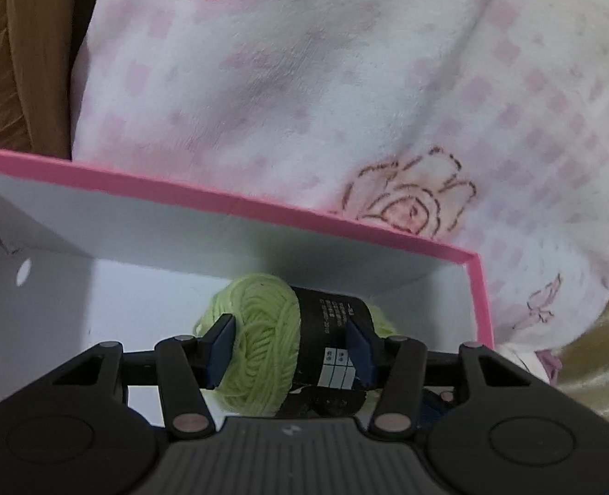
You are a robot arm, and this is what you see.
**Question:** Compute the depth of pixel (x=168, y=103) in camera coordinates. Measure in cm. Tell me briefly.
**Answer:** Roughly 13.1 cm.

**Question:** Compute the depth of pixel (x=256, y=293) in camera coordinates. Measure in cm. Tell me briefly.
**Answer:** Roughly 15.4 cm.

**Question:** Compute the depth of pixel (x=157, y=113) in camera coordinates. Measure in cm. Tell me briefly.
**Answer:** Roughly 13.4 cm.

